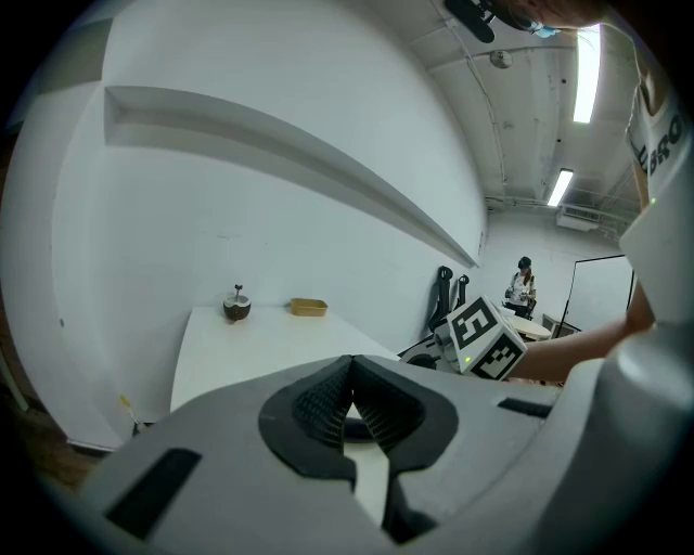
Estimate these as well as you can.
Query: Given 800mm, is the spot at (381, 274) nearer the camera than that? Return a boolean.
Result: False
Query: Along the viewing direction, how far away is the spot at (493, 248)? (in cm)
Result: Depth: 345.2cm.
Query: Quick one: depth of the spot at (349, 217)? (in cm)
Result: Roughly 90.3cm.
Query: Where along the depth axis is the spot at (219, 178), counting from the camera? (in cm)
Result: Estimated at 47.1cm.
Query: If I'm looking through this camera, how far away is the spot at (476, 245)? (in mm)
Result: 2824mm or so.
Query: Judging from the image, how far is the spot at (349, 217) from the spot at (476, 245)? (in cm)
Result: About 325.5cm.
